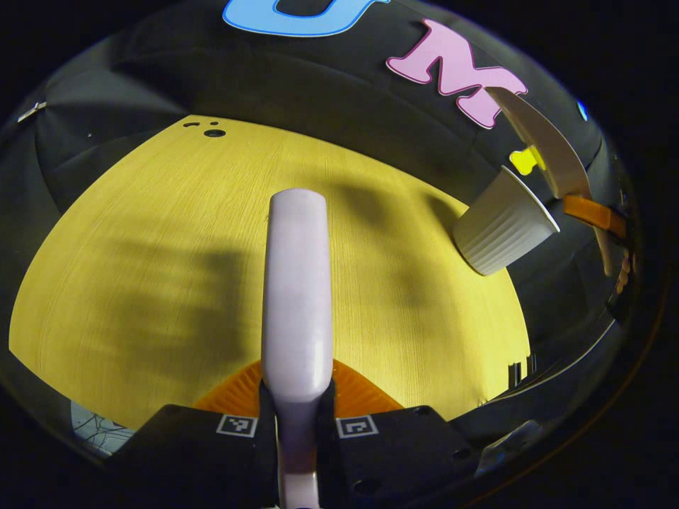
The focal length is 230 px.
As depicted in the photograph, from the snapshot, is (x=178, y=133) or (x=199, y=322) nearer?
(x=199, y=322)

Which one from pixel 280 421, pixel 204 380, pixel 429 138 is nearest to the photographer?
pixel 280 421

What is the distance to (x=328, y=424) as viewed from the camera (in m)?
0.07

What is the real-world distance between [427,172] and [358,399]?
69.0cm

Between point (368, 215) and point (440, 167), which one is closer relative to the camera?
point (368, 215)

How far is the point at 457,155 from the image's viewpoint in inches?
20.84

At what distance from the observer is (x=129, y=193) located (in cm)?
20.6

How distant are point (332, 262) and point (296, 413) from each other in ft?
0.75

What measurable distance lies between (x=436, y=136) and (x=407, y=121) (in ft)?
0.31

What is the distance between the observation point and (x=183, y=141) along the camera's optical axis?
32.0cm

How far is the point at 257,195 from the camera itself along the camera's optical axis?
0.31 metres

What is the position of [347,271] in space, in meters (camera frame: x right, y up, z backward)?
(0.011, -0.026, -0.302)

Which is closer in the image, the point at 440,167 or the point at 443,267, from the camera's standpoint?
the point at 443,267

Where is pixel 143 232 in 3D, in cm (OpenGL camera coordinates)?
(-22.9, 3.3, -19.2)

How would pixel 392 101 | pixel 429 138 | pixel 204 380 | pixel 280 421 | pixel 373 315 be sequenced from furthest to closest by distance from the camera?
pixel 429 138, pixel 392 101, pixel 373 315, pixel 204 380, pixel 280 421

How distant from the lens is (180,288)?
0.18 meters

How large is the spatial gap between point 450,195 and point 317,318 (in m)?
0.76

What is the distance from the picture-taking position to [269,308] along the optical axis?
0.11 meters

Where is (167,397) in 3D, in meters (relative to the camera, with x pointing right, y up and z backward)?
(-0.141, -0.145, -0.115)

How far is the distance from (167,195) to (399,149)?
1.848ft

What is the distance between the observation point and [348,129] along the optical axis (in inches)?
19.62

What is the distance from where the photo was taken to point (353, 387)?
101 millimetres

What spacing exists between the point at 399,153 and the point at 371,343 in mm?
555
